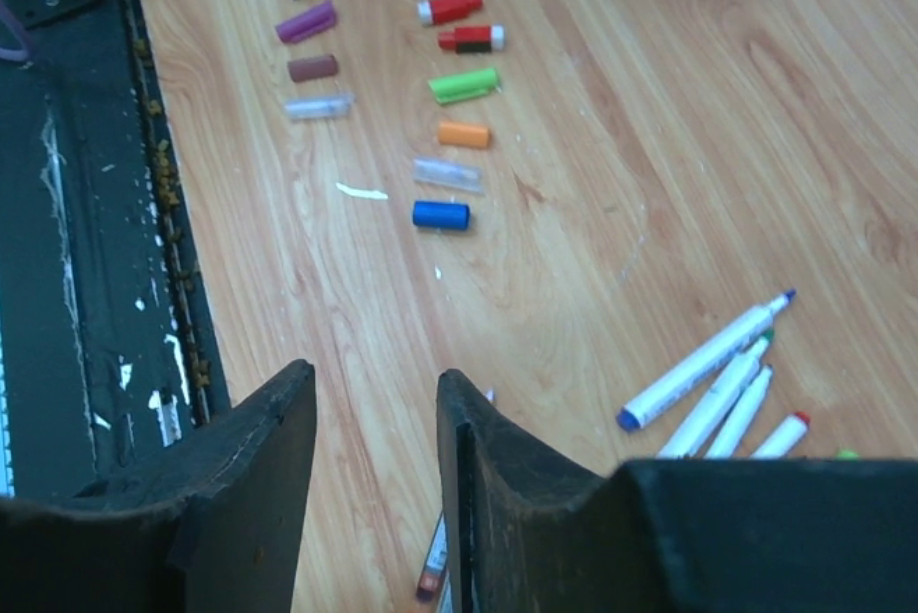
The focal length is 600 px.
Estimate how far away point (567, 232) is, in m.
0.337
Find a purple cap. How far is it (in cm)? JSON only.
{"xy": [315, 18], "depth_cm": 39.8}
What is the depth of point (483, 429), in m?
0.099
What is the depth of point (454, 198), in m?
0.354
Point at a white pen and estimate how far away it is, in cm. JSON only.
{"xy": [731, 340], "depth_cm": 29.9}
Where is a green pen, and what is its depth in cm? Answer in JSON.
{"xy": [459, 87], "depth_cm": 36.5}
